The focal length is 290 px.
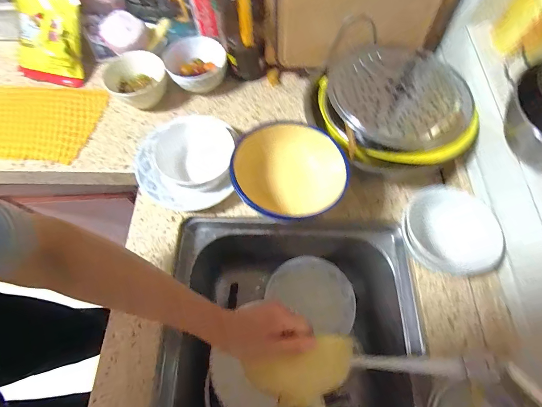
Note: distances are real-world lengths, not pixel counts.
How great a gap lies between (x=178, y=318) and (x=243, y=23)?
0.542 meters

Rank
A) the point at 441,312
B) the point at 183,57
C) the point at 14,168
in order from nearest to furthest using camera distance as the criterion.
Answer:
the point at 441,312 < the point at 14,168 < the point at 183,57

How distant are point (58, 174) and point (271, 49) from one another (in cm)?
52.0

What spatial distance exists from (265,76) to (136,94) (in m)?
0.287

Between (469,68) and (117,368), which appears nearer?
(117,368)

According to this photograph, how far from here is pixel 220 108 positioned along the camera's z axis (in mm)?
659

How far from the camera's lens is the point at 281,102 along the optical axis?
0.661 meters

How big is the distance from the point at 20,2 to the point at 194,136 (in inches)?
21.14

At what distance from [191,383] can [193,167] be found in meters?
0.417

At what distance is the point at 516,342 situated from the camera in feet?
1.332

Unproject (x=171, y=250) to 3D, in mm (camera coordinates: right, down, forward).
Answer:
(-177, 84, 521)

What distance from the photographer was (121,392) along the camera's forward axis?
42.5 centimetres

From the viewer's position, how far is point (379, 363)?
346mm

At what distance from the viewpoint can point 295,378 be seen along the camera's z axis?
36.4cm

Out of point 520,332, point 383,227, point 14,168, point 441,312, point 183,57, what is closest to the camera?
point 520,332

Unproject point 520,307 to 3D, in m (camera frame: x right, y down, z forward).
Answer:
(0.357, 0.148, 0.418)

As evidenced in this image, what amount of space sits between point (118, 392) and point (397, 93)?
0.647 metres

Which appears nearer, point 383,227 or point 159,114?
point 383,227

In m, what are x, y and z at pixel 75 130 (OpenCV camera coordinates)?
(-0.420, -0.158, 0.629)

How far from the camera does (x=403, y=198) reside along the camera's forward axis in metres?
0.538

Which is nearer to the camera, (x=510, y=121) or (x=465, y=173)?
(x=510, y=121)

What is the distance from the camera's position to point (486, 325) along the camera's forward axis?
0.437 meters

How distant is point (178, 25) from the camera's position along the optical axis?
0.692 meters
